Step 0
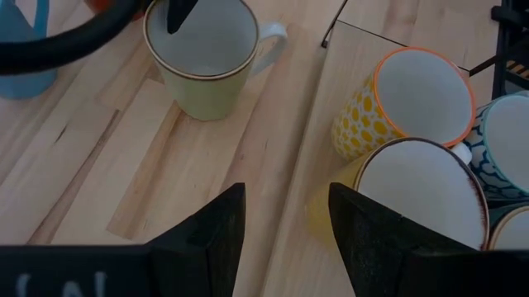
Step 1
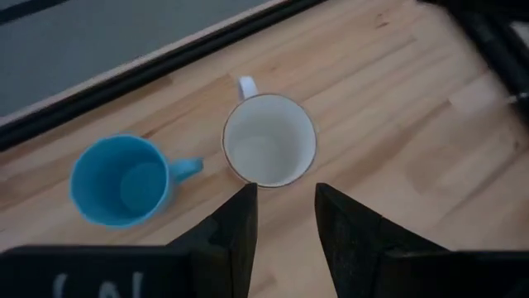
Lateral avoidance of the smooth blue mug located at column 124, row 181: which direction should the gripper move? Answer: Right
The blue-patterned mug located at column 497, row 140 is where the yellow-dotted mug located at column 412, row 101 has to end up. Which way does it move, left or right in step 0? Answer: Right
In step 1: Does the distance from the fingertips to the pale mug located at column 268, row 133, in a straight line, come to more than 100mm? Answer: Yes
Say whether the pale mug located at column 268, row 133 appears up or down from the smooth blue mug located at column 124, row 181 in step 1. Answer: Up
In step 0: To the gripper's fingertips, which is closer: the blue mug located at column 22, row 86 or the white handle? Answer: The white handle
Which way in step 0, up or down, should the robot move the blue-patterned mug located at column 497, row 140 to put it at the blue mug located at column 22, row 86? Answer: Up
